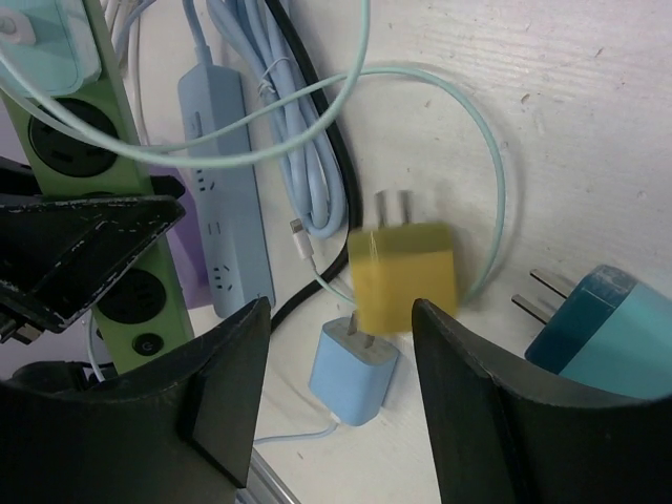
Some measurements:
Compute the depth of the spot at (476, 324) in camera coordinates. Answer: 18.9cm, roughly.
What's the depth to the spot at (334, 65)? Answer: It's 22.3cm away.
Given the spot at (609, 235) and the spot at (309, 320), return the one farther from the camera. Answer: Farther: the spot at (309, 320)
